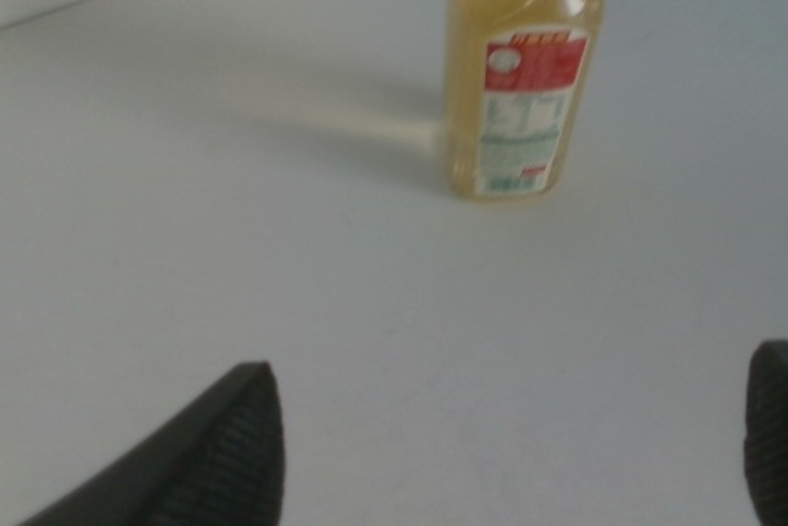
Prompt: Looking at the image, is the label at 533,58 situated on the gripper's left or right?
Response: Right

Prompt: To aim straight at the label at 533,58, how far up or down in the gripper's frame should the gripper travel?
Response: Up 0.5 inches

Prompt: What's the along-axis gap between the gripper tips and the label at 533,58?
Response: 9.3 inches

